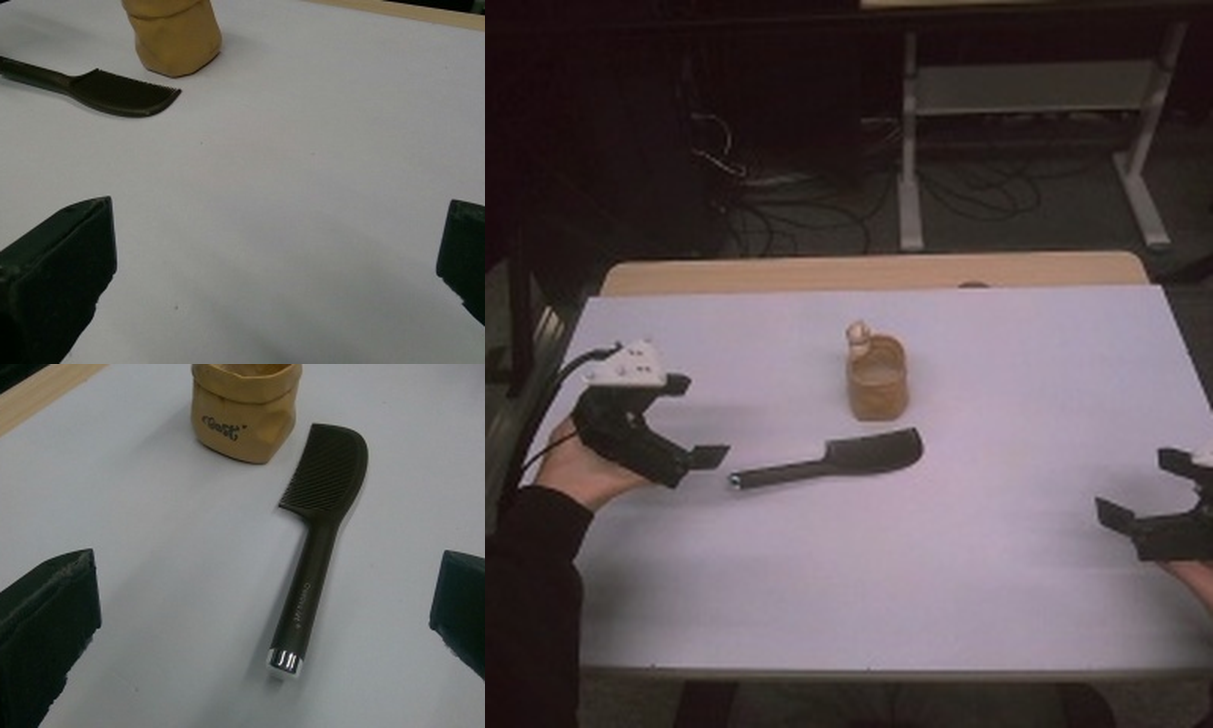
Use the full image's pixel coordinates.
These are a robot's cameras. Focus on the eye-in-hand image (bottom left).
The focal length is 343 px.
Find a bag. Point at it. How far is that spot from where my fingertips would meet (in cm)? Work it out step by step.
Where the fingertips would meet: at (263, 561), depth ≈ 11.4 cm
Bag: at (244, 398), depth ≈ 22.9 cm
Forward = object depth - fingertip depth = 22.9 - 11.4 = 11.5 cm
Right of the fingertips ≈ -0.3 cm
Down from the fingertips ≈ -10.2 cm
Straight-line distance = √(forward² + right² + down²) = √(11.5² + (-0.3)² + (-10.2)²) = 15.4 cm
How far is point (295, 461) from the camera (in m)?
0.28
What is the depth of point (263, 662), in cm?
19.5
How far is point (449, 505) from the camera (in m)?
0.25
